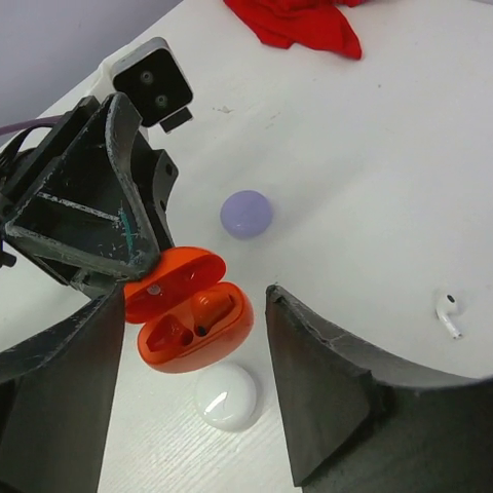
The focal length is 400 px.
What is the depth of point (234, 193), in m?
0.398
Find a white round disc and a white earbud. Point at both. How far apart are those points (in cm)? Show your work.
White round disc: pixel (226, 392), depth ≈ 31.9 cm
White earbud: pixel (445, 305), depth ≈ 29.2 cm
Gap in the image plane ≈ 17.5 cm
Depth gap = 31.9 − 29.2 = 2.7 cm
Distance = √(gap in the image plane² + depth gap²) = √(17.5² + 2.7²) = 17.7 cm
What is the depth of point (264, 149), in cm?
43.5
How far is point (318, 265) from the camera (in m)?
0.349
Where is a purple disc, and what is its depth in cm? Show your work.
Position in the image: (247, 213)
Opposite edges: (229, 232), (264, 196)
Span in pixels = √((264 − 229)² + (232 − 196)²) = 50 px
Actual span ≈ 4.8 cm
Distance = focal length × actual span ÷ span in pixels = 400 × 4.8 ÷ 50 = 38.4 cm
